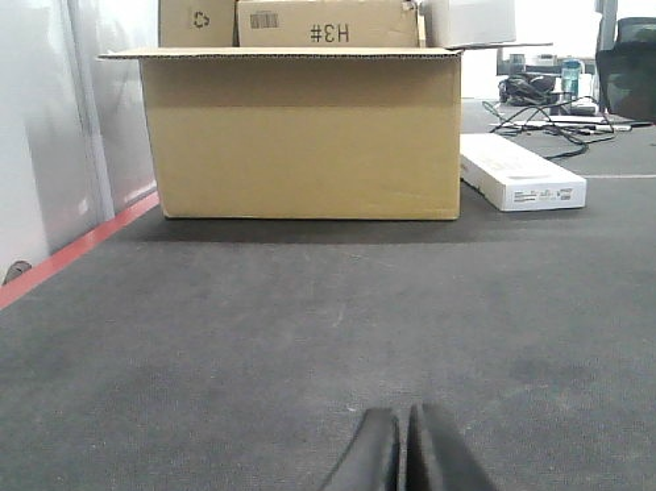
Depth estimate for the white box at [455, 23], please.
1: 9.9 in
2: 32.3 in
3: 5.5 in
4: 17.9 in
2

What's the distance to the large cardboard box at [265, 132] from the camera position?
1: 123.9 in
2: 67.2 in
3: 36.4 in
3

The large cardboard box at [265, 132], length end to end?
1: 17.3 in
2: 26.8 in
1

